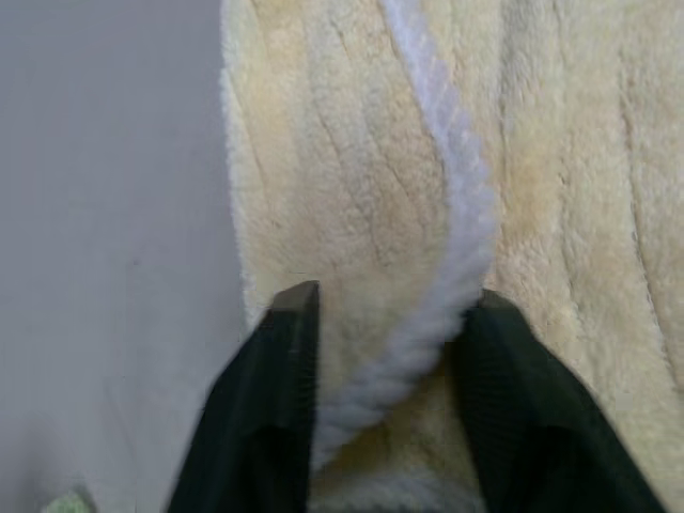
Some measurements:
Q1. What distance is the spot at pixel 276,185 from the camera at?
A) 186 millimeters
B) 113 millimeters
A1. B

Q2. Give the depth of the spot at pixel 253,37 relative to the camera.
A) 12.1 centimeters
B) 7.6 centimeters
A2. A

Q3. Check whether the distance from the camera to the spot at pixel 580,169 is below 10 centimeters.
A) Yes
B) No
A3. A

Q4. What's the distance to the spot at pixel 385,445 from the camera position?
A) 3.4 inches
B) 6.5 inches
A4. A

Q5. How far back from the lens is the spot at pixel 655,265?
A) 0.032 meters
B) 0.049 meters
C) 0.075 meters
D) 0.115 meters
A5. C

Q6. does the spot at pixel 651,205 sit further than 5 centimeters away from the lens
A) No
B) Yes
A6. B

